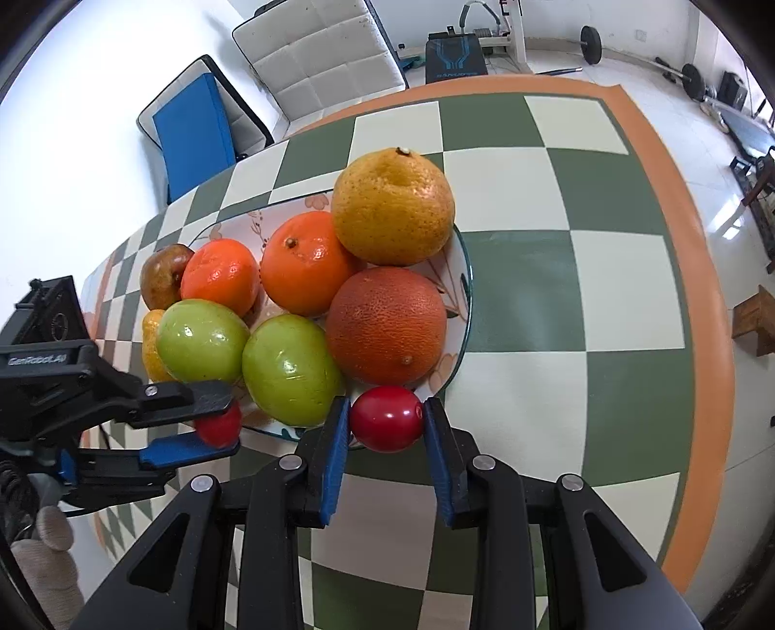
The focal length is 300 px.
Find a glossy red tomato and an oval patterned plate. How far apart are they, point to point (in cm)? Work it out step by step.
Glossy red tomato: pixel (386, 418), depth ≈ 11.1 cm
Oval patterned plate: pixel (448, 270), depth ≈ 14.9 cm
Difference across the image ≈ 7.2 cm
Depth difference = 14.9 - 11.1 = 3.8 cm
Straight-line distance = sqrt(difference across the image^2 + depth difference^2) = sqrt(7.2^2 + 3.8^2) = 8.1 cm
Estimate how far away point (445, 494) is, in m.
0.071
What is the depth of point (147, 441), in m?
0.244
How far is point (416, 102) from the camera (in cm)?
21.9
